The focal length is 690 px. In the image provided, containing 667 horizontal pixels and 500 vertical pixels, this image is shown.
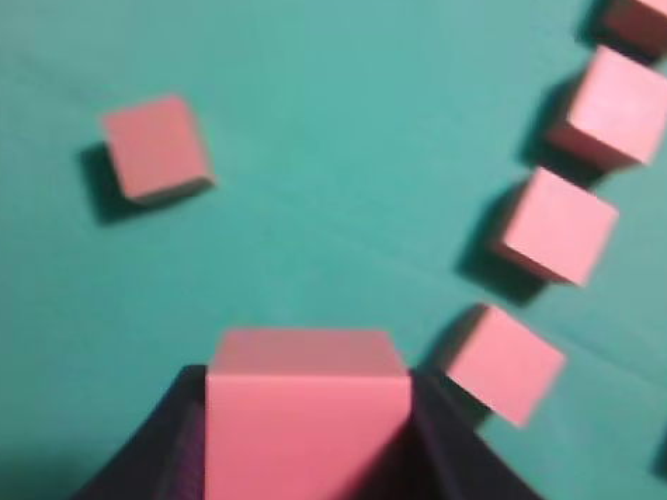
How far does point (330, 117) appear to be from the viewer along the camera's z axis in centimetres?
27.1

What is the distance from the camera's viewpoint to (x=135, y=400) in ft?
0.871

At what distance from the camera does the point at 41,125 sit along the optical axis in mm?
264

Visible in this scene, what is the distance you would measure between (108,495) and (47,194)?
0.685 feet

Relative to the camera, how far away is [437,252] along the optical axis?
273 mm

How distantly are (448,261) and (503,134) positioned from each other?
0.181 feet

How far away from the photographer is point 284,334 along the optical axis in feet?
0.419

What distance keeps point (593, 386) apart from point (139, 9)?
0.231 m

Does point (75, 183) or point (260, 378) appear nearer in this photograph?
point (260, 378)

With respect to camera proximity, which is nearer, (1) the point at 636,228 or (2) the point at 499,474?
(2) the point at 499,474

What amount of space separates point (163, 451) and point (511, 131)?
0.219 metres

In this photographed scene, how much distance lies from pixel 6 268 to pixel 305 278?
0.115m

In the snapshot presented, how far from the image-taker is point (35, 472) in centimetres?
26.3

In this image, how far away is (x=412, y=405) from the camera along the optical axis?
4.18 inches

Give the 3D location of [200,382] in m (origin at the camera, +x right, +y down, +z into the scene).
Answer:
(-0.021, 0.021, 0.111)

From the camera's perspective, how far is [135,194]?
0.786 feet

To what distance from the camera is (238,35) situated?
0.269 metres

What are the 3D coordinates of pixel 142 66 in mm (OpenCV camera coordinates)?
(-75, -72, 267)

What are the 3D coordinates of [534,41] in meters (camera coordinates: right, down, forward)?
(0.080, -0.083, 0.275)

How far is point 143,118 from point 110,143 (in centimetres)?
1.5

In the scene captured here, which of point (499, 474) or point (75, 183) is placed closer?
point (499, 474)
